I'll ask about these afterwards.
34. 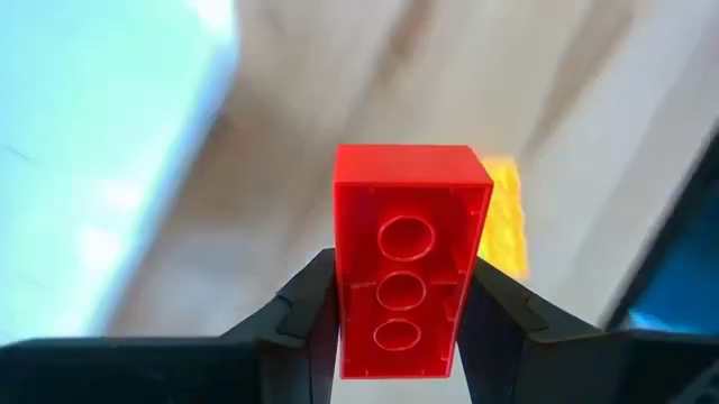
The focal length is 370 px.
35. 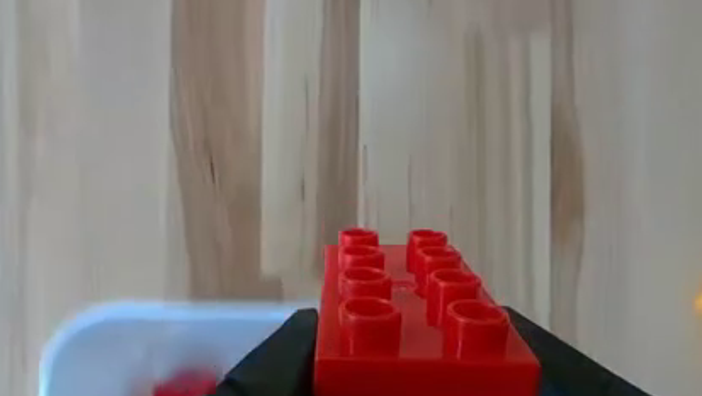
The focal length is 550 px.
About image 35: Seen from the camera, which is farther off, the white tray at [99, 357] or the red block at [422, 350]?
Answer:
Between the white tray at [99, 357] and the red block at [422, 350], the object deeper in the scene is the white tray.
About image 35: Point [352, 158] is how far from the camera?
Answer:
The depth of point [352, 158] is 25.7 centimetres.
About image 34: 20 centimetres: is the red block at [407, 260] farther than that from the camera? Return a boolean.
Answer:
false
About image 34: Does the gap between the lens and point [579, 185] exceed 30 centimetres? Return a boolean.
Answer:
false
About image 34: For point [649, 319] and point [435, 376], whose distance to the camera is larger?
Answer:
In terms of distance to the camera, between point [649, 319] and point [435, 376] the larger belongs to point [649, 319].
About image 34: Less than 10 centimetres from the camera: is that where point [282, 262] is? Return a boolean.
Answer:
false
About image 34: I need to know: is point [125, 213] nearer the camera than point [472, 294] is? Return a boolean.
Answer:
false
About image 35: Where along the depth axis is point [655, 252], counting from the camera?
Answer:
The depth of point [655, 252] is 24.9 centimetres.
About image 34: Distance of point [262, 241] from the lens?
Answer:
Along the camera's viewing axis, point [262, 241] is 18.6 centimetres out.
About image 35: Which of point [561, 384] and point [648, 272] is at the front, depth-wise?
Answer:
Between point [648, 272] and point [561, 384], the nearer to the camera turns out to be point [561, 384].
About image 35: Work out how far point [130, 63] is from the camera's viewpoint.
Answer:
The distance between the lens and point [130, 63] is 26.3 centimetres.
